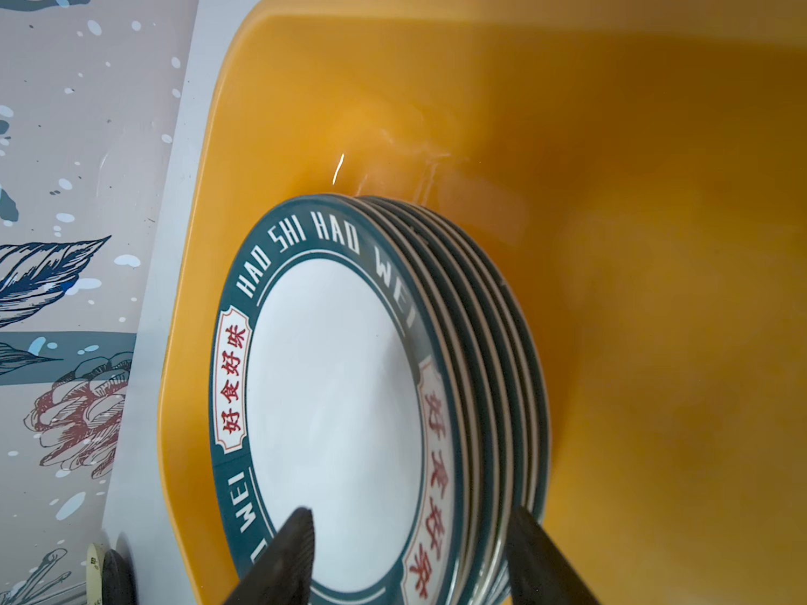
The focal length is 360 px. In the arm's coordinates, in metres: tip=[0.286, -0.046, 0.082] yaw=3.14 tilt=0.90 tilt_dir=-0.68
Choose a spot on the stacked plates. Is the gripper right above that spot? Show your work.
Stacked plates: at (343, 392)
Spot straight below the gripper: (438, 507)
Offset right in the picture ≈ -0.056 m
Offset up in the picture ≈ 0.025 m
Picture right, in the arm's axes = (cos(yaw), sin(yaw)) = (cos(3.14), sin(3.14)) = (-1.000, 0.002)
Picture up, in the arm's axes = (-sin(yaw), cos(yaw)) = (-0.002, -1.000)
Move = offset right · picture right + offset up · picture up = -0.056 · (-1.000, 0.002) + 0.025 · (-0.002, -1.000) = (0.056, -0.025) m
Target = tip + move = (0.286, -0.046) + (0.056, -0.025) = (0.342, -0.071) m
Length of the move = √(0.056² + (-0.025)²) = 0.061 m
Lined up (within 0.02 m)? 0.061 ≥ 0.02, so no
